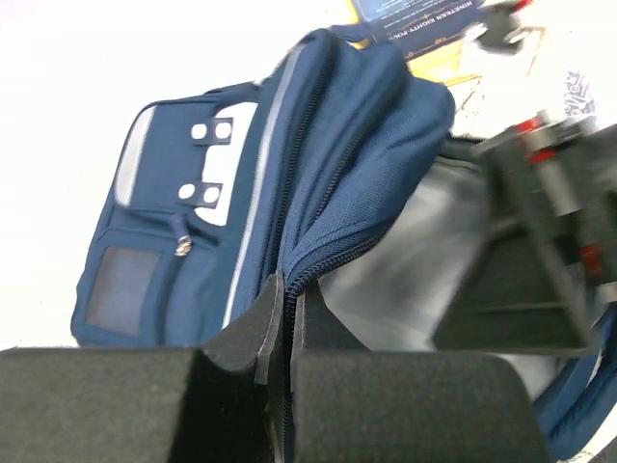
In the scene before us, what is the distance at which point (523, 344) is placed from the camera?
0.178 metres

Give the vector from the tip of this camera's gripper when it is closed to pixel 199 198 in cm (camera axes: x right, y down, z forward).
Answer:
(-9.4, -5.3, 18.8)

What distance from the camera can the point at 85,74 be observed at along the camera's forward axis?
0.556 meters

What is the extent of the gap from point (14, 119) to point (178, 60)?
256 mm

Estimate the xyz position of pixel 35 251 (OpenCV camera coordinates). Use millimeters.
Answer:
(-428, 23, 578)

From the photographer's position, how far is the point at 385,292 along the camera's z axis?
366 millimetres

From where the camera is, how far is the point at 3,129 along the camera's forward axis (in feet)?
1.767

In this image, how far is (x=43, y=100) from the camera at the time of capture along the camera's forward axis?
546mm

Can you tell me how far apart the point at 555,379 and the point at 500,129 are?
0.275 metres

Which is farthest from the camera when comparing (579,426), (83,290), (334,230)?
(83,290)

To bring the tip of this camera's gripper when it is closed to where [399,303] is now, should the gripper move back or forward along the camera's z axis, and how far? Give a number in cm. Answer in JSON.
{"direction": "forward", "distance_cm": 21.0}

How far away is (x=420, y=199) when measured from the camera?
15.72 inches

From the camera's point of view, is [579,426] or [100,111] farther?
[100,111]

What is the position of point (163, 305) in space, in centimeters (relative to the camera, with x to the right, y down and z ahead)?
(-13.1, 6.1, 33.2)

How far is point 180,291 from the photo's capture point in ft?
1.085

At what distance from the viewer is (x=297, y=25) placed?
0.583 meters

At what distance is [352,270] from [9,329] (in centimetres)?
50.6

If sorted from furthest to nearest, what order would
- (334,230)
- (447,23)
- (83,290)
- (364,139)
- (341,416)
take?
(447,23) → (83,290) → (364,139) → (334,230) → (341,416)

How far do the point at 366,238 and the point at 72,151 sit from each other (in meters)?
0.657

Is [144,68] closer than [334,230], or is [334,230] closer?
[334,230]

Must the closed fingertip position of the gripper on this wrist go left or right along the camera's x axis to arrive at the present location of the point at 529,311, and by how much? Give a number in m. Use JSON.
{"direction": "right", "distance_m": 0.109}

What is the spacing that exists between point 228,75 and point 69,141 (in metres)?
0.279

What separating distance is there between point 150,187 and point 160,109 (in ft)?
0.298

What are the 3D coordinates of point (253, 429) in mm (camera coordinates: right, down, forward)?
(-10, 32, 62)

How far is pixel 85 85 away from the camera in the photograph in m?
0.565

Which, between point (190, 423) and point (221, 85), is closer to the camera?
point (190, 423)

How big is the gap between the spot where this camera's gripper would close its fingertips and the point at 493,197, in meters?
0.099
